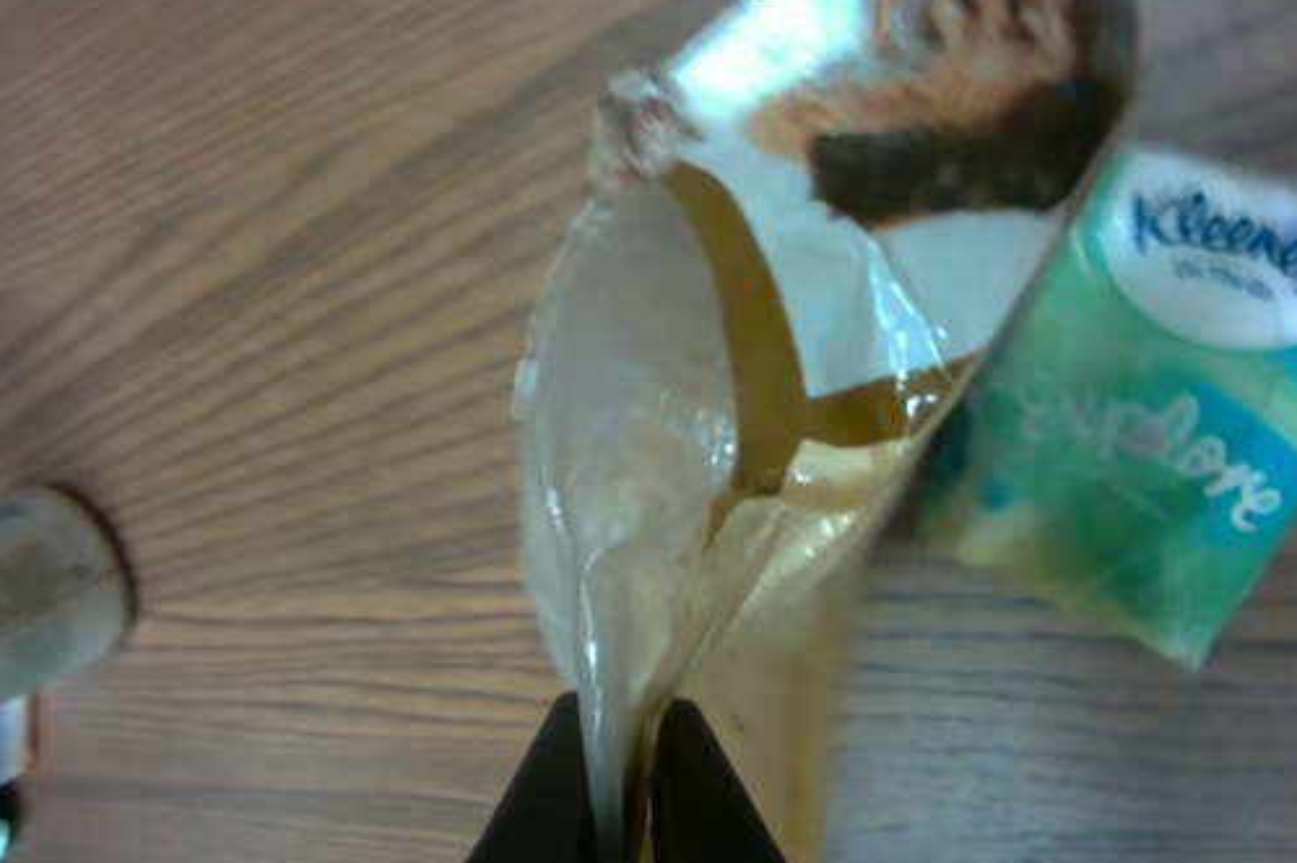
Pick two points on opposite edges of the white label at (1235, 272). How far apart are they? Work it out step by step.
Real size ≈ 2.4 cm
Opposite edges: (1216, 345), (1261, 179)
Apparent size = √((1261 - 1216)² + (345 - 179)²) = 172 px
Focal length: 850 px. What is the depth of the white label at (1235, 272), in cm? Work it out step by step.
Distance from the camera = focal length × real size / apparent size = 850 × 2.4 / 172 = 11.9 cm
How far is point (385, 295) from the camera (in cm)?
21.9
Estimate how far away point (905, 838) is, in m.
0.20
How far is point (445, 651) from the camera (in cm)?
24.3
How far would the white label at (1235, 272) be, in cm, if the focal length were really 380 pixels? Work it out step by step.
Distance from the camera = focal length × real size / apparent size = 380 × 2.4 / 172 = 5.3 cm
